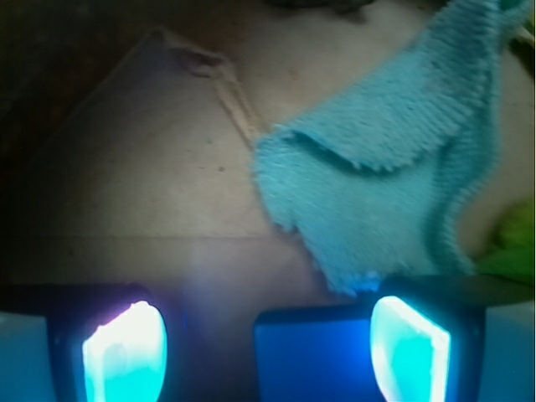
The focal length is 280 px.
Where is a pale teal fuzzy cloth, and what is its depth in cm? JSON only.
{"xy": [386, 183], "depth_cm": 9.4}
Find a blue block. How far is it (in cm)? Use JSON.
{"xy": [315, 356], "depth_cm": 8.5}
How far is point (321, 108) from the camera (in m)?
0.09
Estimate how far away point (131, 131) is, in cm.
11.3
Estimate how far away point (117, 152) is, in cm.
11.3
